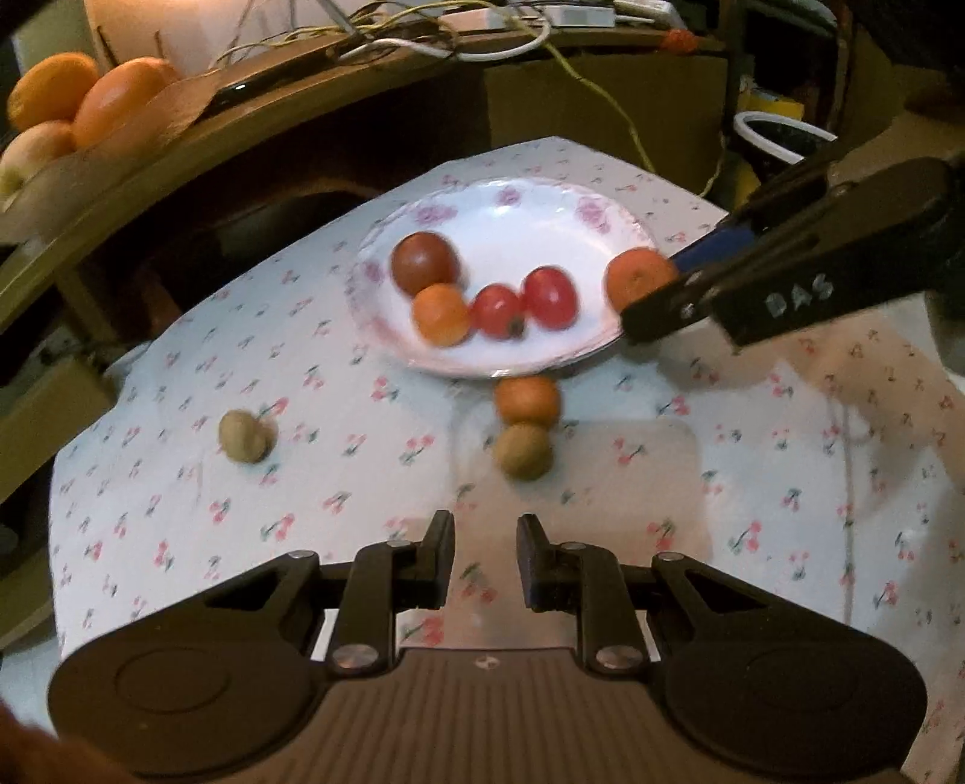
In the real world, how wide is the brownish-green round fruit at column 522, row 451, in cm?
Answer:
2.6 centimetres
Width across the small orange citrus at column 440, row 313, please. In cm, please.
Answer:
3.0 centimetres
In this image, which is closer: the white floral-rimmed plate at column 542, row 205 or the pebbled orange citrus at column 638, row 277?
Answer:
the pebbled orange citrus
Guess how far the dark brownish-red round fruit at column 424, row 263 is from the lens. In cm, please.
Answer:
23.4 centimetres
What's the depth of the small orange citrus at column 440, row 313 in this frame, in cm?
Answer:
22.2 centimetres
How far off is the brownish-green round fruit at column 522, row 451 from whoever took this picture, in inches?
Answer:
7.3 inches
